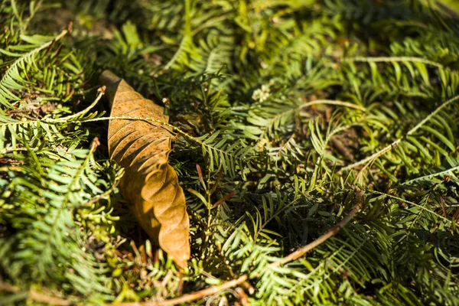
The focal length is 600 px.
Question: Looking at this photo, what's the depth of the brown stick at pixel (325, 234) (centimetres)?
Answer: 29.1

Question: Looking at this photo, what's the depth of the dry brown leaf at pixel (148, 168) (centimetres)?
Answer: 28.7

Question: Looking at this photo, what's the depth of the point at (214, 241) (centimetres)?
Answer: 29.5

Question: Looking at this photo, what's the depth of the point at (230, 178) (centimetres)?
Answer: 32.6

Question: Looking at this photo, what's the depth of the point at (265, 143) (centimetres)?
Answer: 35.8

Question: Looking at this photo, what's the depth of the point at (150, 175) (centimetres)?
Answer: 28.5

